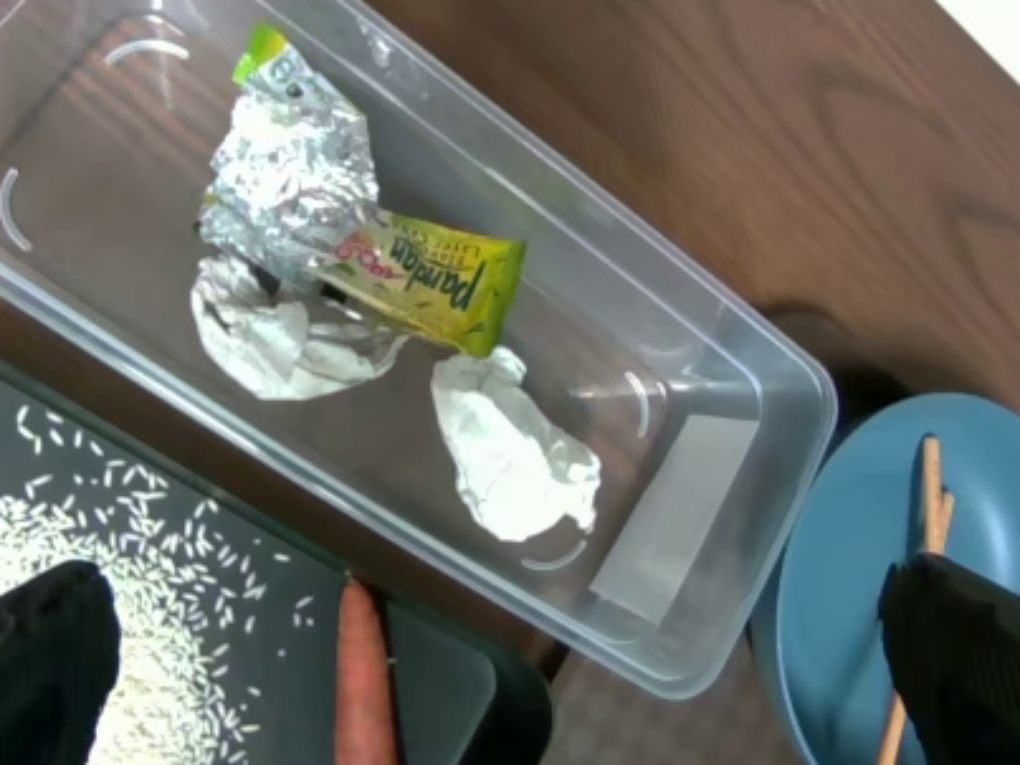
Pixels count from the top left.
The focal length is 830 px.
grip width for the yellow-green wrapper @ (429, 272) = 2.7 inches
